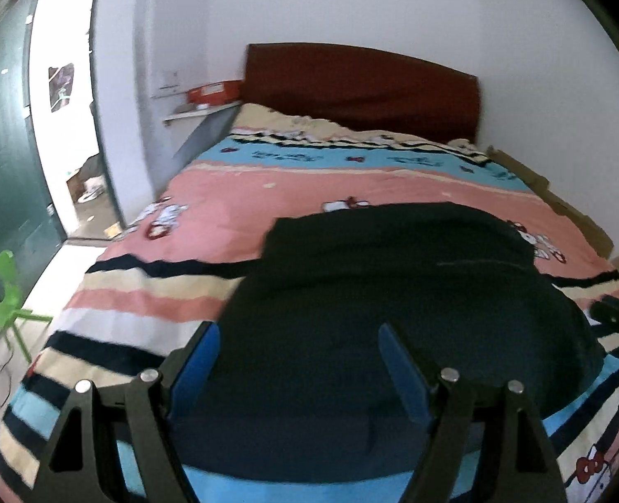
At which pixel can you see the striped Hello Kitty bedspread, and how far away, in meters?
(311,184), 0.679 meters

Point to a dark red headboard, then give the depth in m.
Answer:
[360,89], 1.173 m

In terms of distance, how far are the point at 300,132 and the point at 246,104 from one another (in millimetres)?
399

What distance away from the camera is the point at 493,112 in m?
1.08

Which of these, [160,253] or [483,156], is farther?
[483,156]

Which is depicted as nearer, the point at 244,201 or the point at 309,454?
the point at 309,454

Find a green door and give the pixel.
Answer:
(1, 176)

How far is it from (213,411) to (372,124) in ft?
4.80

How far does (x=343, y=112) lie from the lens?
4.082 ft

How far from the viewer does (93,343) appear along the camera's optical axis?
0.23 metres

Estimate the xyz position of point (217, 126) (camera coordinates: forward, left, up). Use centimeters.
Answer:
(120.3, 49.8, 68.5)

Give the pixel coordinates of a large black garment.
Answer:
(385, 291)

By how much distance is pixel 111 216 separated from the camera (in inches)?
57.83

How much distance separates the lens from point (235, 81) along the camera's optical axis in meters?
1.14

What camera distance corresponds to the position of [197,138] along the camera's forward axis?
114.8 centimetres

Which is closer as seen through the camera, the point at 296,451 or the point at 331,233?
the point at 296,451

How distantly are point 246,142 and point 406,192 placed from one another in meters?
0.72

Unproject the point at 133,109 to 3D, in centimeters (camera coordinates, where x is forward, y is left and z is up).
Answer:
(73.7, 71.9, 59.2)

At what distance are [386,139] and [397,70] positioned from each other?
0.47 metres

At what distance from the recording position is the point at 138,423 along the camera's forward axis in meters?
0.04

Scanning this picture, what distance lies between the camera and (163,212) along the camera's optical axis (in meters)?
0.51

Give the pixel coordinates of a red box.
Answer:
(212, 93)
